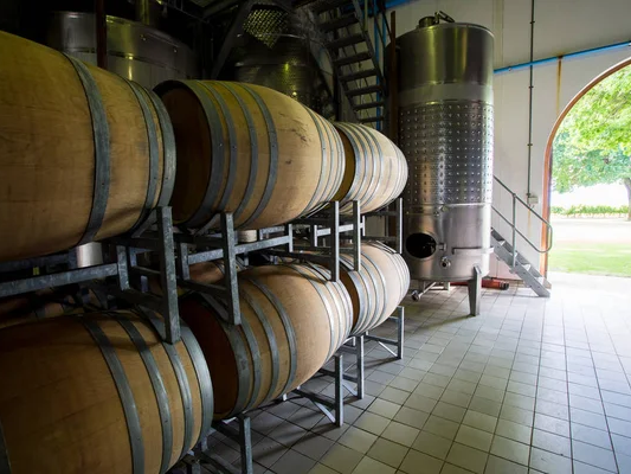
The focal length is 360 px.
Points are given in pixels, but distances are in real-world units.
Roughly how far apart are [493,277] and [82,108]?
696 centimetres

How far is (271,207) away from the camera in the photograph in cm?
172

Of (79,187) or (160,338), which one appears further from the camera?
(160,338)

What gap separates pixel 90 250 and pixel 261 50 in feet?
11.0

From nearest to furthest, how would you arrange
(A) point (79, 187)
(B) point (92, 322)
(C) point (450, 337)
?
(A) point (79, 187) < (B) point (92, 322) < (C) point (450, 337)

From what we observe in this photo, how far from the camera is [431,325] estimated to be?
4.71 meters

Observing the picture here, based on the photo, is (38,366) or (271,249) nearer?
(38,366)

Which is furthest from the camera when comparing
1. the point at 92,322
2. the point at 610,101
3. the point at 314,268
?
the point at 610,101

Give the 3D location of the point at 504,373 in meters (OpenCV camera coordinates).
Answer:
(1.80, 1.30, 3.41)

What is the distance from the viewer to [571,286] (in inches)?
253

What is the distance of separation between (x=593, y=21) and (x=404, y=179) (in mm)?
4732

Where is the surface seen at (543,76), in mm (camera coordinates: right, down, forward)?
(3772, -2648, 5932)

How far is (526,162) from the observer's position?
6202 mm

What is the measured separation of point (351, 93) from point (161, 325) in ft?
16.1

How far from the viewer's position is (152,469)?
3.93ft

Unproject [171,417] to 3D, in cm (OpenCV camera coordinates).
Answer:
(-50, 62, 123)

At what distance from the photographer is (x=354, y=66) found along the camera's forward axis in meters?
7.12

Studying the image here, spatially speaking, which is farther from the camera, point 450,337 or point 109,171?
point 450,337

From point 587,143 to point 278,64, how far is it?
38.8 feet

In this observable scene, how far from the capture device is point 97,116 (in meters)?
1.02

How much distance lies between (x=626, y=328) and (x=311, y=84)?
5.13 m

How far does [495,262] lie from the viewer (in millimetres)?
6643

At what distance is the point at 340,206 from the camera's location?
2.82 m
